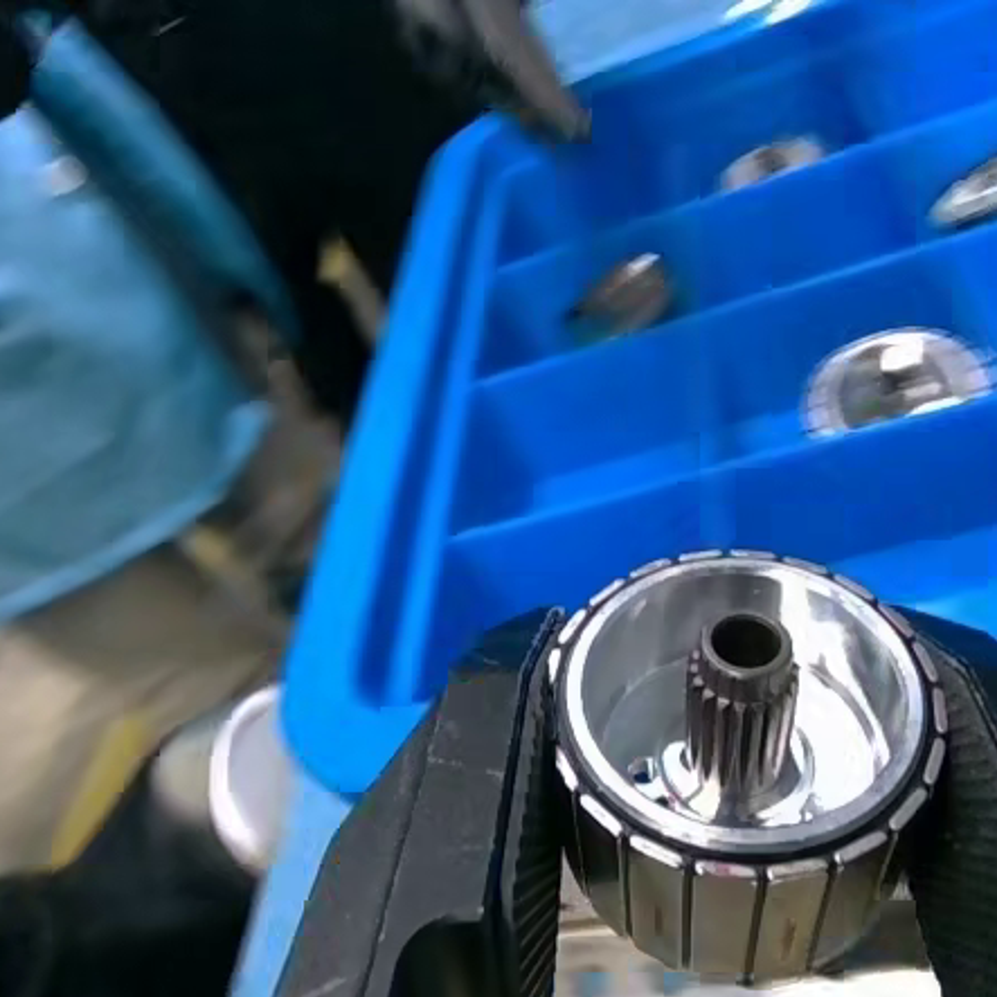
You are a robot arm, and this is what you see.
The metal roller seen at (737, 764) — depth? -> From where the picture was taken, the metal roller seen at (737, 764) is about 78 millimetres away.
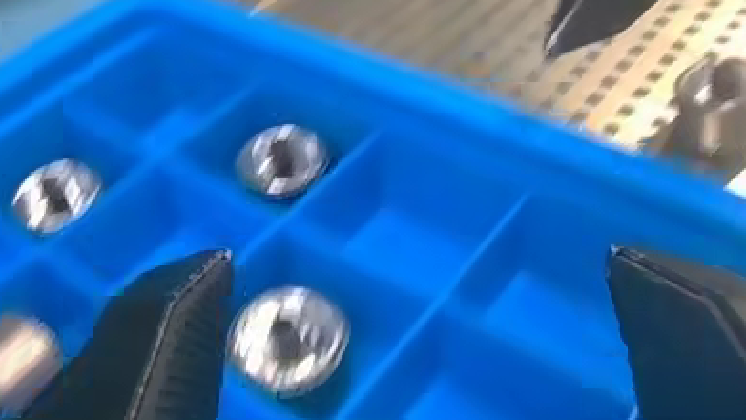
The roller seen at (287, 336) — depth? -> From where the picture was taken, the roller seen at (287, 336) is about 214 millimetres away.
